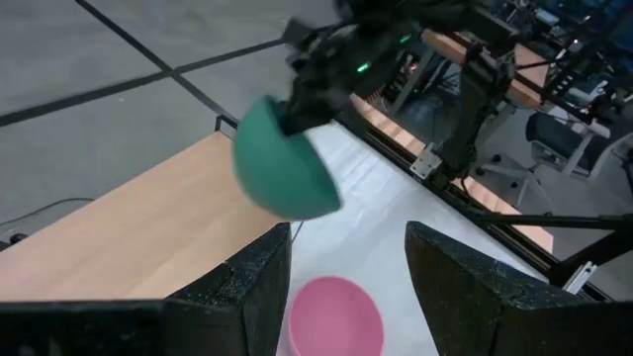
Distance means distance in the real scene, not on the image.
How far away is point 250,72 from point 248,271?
268.9 centimetres

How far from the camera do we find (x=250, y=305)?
63mm

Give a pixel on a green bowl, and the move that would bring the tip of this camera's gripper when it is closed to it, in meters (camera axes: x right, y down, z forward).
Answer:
(282,163), offset (-0.051, -0.038, 0.243)

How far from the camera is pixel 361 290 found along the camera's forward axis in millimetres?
521

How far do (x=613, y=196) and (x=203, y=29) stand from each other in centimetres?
439.3

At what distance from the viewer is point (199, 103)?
2.098 meters

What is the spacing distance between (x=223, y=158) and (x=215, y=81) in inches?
80.44

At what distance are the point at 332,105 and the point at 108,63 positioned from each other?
229.3 cm

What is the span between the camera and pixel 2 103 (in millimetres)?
1596

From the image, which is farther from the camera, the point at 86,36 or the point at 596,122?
the point at 86,36

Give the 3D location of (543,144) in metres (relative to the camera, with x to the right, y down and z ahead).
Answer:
(1.567, -0.252, 2.214)

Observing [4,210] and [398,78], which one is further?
[398,78]

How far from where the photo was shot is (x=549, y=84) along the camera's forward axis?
78.73 inches

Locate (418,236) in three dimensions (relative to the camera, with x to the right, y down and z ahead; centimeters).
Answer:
(2.9, 1.6, 9.3)

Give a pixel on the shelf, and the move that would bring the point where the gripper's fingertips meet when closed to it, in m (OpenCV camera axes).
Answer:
(130, 232), offset (-0.225, 0.040, 0.251)

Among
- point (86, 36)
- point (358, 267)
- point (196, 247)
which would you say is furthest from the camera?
point (86, 36)

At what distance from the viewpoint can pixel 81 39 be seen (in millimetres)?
2128

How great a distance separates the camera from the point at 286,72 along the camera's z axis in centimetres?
274.3

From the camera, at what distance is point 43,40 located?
6.542ft

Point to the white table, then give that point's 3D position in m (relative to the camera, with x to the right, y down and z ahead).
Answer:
(396,212), at (0.186, 0.076, 0.777)

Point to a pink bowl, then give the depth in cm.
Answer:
(335, 315), 52.5 cm
